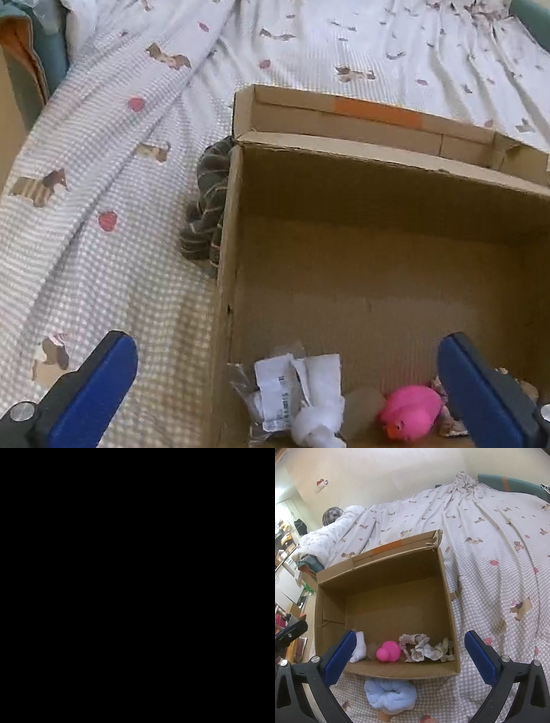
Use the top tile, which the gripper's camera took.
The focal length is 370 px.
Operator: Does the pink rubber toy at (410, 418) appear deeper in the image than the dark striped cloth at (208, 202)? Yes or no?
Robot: No.
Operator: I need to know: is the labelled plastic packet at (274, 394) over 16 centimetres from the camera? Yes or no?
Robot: Yes.
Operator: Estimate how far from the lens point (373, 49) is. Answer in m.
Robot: 0.707 metres.
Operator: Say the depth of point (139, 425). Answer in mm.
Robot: 216 millimetres.
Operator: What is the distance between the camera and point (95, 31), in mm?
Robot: 466 millimetres.
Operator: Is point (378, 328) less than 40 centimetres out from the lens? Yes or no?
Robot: Yes.
